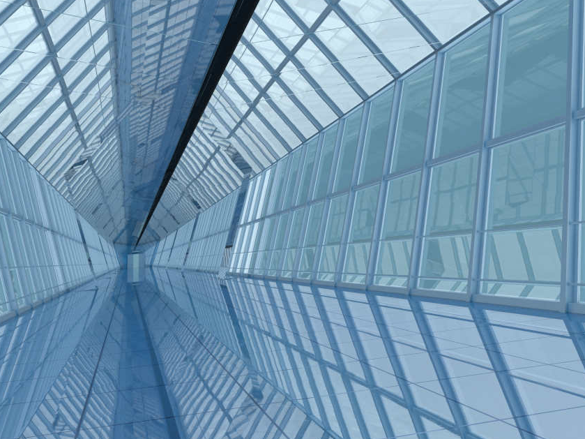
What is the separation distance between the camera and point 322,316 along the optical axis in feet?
28.0

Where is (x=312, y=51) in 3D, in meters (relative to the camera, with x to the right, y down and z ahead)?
(0.33, -2.60, 9.05)

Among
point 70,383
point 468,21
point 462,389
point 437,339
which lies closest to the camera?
point 462,389

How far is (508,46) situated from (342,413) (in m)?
46.5

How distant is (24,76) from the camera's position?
10306 mm

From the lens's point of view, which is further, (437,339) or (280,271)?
(280,271)

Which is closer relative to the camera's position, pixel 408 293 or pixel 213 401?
pixel 213 401

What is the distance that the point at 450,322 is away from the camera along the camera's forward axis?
23.0 feet

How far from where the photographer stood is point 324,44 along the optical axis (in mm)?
8810

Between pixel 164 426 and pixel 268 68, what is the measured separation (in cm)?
675

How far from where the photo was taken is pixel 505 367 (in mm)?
4476

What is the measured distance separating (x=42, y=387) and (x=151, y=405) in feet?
4.37

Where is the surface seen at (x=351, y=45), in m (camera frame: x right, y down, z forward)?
(0.98, -2.77, 9.29)

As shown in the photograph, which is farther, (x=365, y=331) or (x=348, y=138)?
(x=348, y=138)

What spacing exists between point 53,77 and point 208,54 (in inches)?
147

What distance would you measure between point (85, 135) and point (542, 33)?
42.2m

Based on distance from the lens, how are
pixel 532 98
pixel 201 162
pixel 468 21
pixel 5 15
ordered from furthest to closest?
pixel 532 98 → pixel 201 162 → pixel 468 21 → pixel 5 15

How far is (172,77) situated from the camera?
9367mm

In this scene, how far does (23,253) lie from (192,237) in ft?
62.4

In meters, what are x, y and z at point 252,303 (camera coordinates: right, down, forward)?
(-0.73, 1.44, 11.47)

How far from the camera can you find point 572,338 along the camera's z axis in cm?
543

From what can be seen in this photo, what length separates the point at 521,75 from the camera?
145 feet

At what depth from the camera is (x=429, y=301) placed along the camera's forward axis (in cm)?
954
